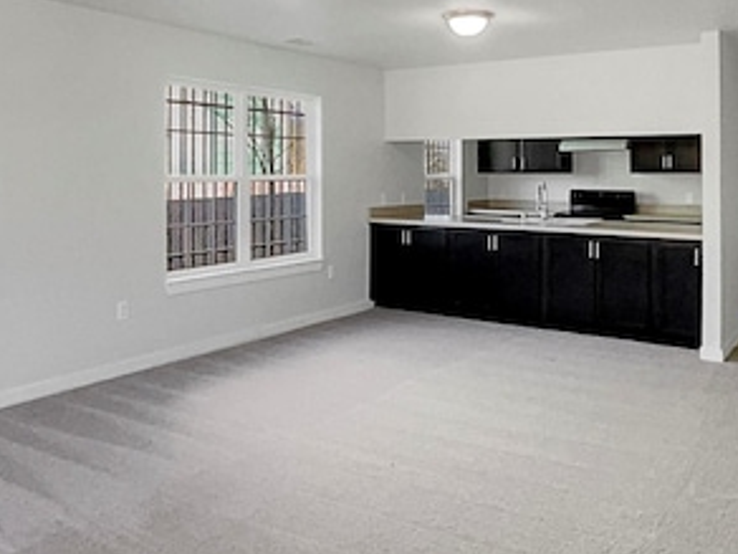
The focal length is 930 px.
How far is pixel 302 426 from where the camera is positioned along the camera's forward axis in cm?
483

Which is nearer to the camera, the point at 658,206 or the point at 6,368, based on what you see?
the point at 6,368

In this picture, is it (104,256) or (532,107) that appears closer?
(104,256)

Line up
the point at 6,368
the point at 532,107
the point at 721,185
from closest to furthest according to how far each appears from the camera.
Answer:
the point at 6,368 < the point at 721,185 < the point at 532,107

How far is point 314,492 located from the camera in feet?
12.5

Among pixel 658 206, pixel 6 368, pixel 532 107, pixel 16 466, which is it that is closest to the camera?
pixel 16 466

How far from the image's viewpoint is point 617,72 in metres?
7.40

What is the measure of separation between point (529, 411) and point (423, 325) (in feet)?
9.30

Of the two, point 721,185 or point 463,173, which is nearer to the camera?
point 721,185

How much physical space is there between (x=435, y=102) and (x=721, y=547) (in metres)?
5.85

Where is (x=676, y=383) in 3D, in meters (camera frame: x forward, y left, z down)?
(5.83, -1.92, 0.68)

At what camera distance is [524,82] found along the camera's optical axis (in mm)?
7956

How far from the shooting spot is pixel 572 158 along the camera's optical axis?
959 cm

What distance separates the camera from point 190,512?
140 inches

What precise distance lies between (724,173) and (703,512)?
3.69 m

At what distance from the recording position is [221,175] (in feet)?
23.5

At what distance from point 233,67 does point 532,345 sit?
3000mm

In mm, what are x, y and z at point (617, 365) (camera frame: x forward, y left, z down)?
(6370, -1698, 616)

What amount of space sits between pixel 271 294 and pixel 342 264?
1.03 meters

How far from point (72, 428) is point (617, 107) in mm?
4786

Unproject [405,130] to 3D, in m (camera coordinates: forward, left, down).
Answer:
(8.69, -0.33, -1.29)

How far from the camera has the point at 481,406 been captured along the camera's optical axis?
5243 millimetres

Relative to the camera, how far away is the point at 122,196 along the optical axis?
6.13 m
